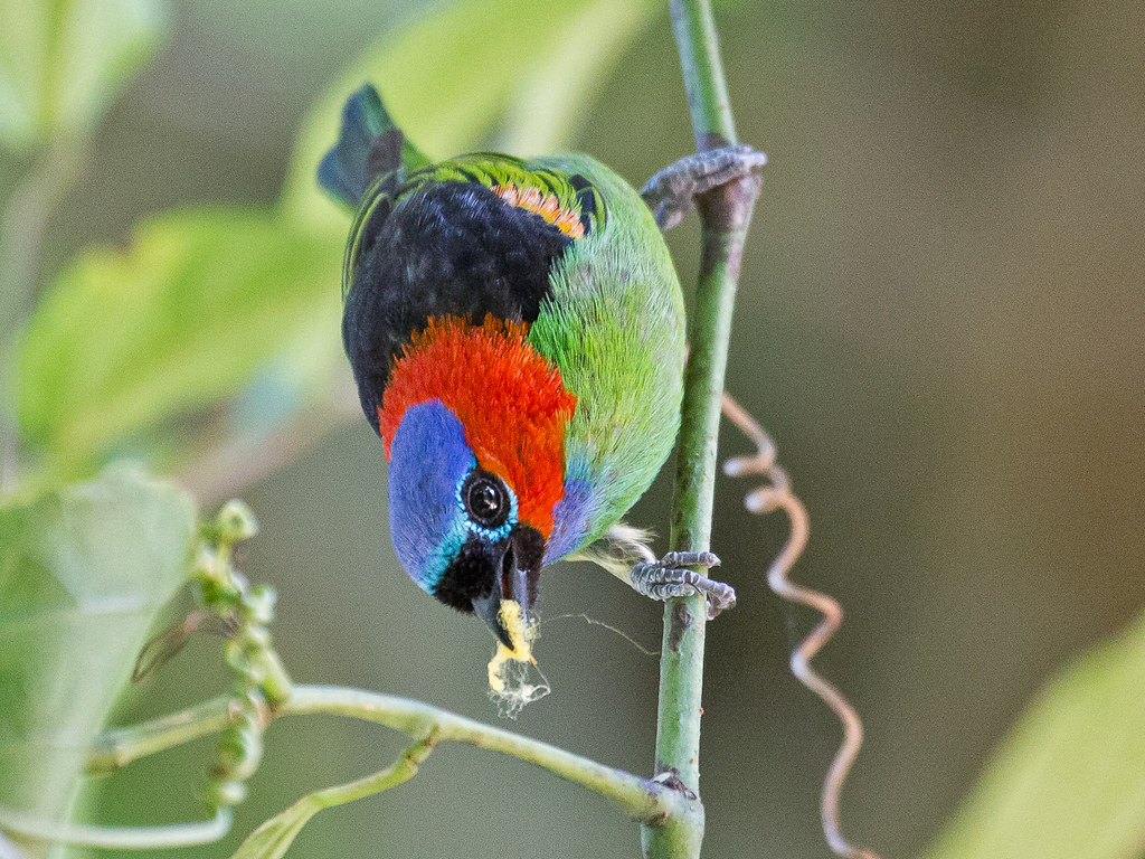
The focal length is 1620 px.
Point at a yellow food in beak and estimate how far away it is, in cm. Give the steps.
Position in the image: (516, 664)
Edge pixels: (514, 601), (516, 717)
Size in the image = √((516 − 514)² + (717 − 601)²) = 116 px
Physical size ≈ 1.8 cm
Distance = focal length × physical size ÷ size in the image = 1620 × 1.8 ÷ 116 = 25.1 cm
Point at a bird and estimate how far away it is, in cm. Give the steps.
Position in the image: (514, 359)
Edge pixels: (368, 84), (532, 615)
Size in the image = √((532 − 368)² + (615 − 84)²) = 556 px
Physical size ≈ 10.4 cm
Distance = focal length × physical size ÷ size in the image = 1620 × 10.4 ÷ 556 = 30.3 cm
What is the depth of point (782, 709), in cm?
30.6
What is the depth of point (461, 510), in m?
0.279
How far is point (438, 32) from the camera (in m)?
0.343
